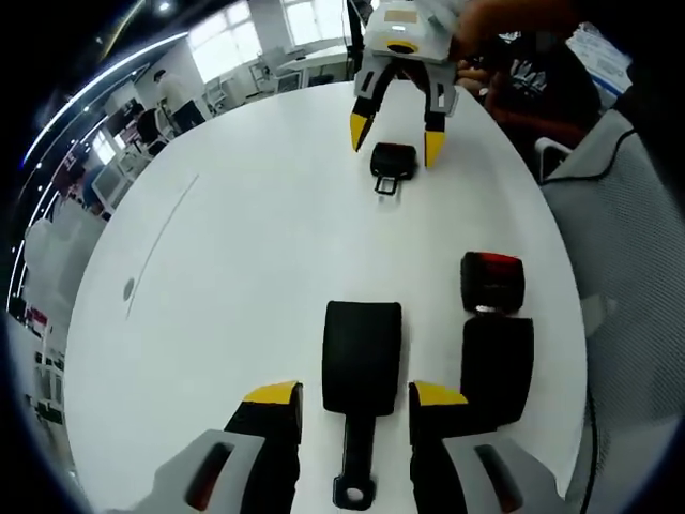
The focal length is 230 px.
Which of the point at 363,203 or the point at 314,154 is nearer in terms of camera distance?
the point at 363,203

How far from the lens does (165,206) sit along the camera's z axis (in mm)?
312

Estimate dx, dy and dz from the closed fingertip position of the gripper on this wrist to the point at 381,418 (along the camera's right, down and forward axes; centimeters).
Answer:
(1.6, 4.6, 2.2)

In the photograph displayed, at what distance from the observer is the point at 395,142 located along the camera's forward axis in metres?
0.280

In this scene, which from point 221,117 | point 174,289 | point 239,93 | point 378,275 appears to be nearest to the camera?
point 378,275

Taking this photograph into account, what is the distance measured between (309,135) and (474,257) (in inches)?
12.58

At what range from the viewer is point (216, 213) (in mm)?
262

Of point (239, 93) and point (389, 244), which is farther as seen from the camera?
point (239, 93)

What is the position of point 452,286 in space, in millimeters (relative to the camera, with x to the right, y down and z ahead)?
(82, 12, 177)

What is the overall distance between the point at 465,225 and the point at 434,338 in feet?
0.385

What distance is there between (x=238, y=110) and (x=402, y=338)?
791 mm

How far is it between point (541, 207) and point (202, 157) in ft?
2.028

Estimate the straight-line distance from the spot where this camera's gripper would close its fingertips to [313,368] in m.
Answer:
0.058

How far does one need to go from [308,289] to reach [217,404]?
0.138 meters

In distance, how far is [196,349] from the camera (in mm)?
177

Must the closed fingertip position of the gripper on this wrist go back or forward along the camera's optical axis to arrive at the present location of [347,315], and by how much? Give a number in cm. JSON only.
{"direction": "forward", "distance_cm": 3.0}

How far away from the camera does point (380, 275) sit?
0.189 m

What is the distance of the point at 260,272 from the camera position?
8.14 inches

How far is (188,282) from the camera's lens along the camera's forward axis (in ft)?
0.707

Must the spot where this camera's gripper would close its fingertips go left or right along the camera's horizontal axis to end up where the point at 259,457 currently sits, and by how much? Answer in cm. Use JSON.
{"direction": "left", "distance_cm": 3.1}

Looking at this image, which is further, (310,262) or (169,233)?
(169,233)

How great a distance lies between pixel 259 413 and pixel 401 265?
0.514 feet

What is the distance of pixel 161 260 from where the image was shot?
24.3 cm

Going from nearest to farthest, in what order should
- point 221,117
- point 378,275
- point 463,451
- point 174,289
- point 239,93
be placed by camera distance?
1. point 463,451
2. point 378,275
3. point 174,289
4. point 221,117
5. point 239,93

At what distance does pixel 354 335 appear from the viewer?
13.9 centimetres

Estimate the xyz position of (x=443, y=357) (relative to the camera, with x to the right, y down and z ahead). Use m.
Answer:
(0.067, 0.063, 0.152)

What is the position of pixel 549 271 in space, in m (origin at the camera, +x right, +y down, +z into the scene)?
(0.199, -0.001, 0.167)
